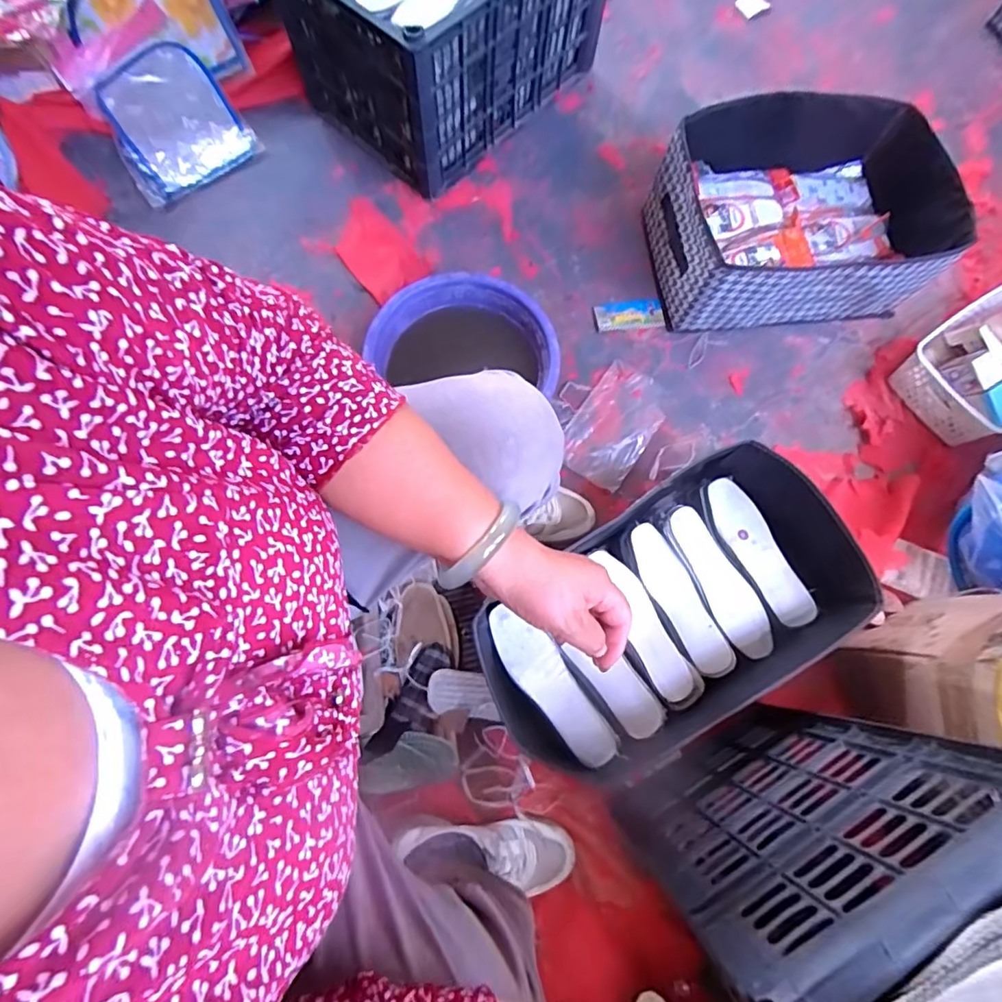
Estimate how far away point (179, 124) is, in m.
1.18
